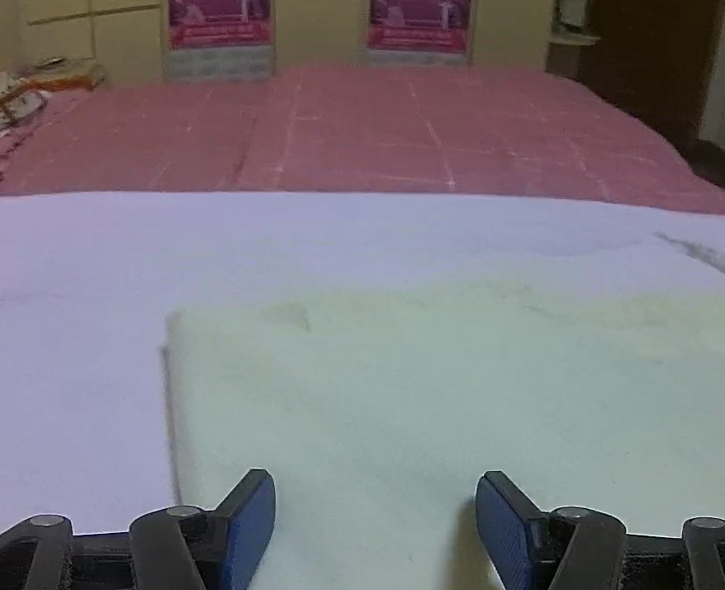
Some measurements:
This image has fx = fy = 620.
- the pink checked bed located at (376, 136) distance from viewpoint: 125 centimeters.
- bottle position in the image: No bottle in view.
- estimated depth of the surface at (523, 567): 10 centimeters.
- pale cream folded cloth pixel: (542, 410)
